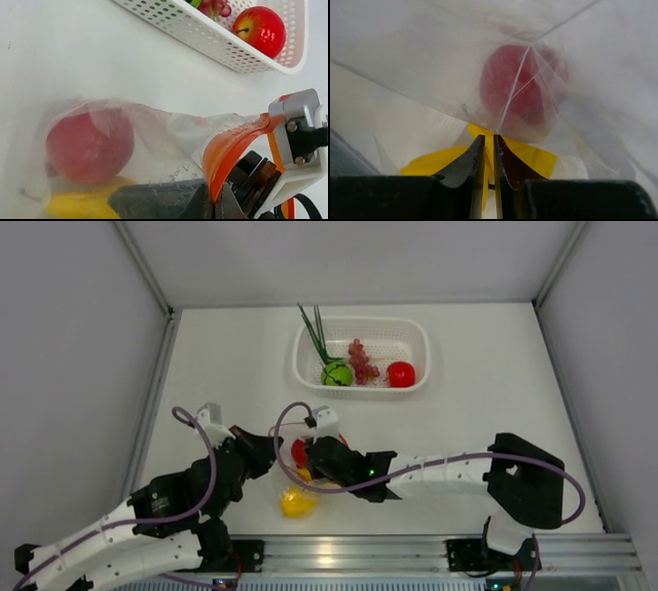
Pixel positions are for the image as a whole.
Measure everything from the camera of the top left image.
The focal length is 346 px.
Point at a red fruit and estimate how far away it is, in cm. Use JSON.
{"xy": [90, 144], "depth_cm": 32.8}
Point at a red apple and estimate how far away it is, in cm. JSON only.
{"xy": [264, 28], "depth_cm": 49.0}
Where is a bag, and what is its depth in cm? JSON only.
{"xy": [154, 135], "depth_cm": 37.8}
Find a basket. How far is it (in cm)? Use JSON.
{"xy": [189, 25], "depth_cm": 40.5}
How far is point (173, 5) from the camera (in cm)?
37.1
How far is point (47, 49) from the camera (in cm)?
33.6
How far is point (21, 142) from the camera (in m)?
0.31
